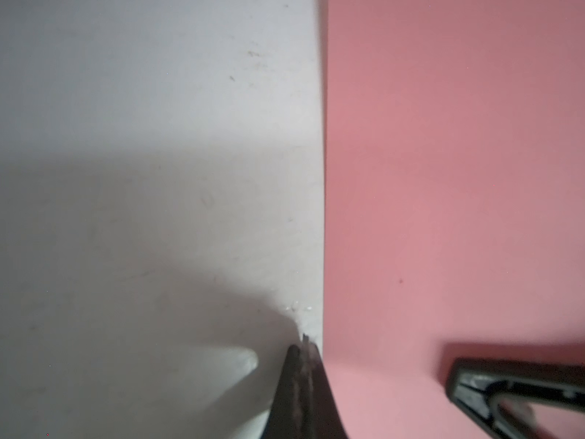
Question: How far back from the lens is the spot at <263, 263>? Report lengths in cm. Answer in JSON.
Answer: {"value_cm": 9.3}

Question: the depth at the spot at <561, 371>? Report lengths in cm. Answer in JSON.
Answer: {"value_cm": 8.5}

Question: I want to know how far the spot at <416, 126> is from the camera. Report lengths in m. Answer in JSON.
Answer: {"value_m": 0.092}

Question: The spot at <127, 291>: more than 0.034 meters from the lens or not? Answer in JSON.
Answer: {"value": true}

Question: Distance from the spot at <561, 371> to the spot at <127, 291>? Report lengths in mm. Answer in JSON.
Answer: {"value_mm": 147}

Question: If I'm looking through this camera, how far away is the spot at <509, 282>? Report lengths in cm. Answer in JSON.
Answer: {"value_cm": 9.0}

